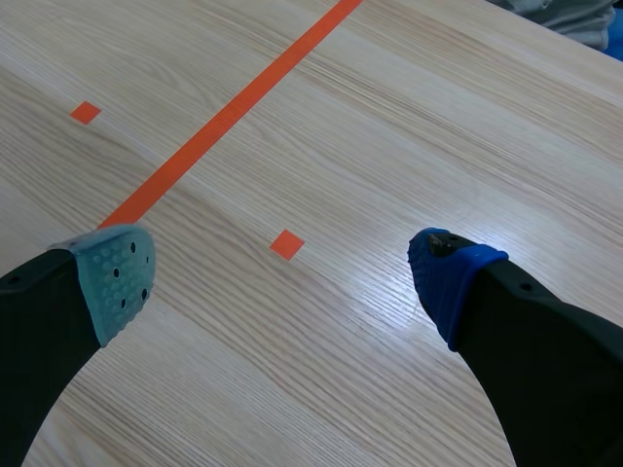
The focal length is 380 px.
Question: Estimate how far from the lens the spot at pixel (x=279, y=147) is.
Answer: 0.336 meters

Question: i need the depth for the spot at pixel (x=470, y=101)
Answer: 0.378 meters

Question: Between the spot at pixel (x=173, y=426) and the spot at pixel (x=470, y=101), how far is it?
Answer: 0.379 meters

Question: Determine the distance from the spot at pixel (x=192, y=96) to the spot at pixel (x=67, y=314).
Answer: 0.309 meters

Question: How far is the spot at pixel (x=235, y=321) beyond the spot at pixel (x=67, y=314) as seen from the camera?
Answer: 0.184 meters

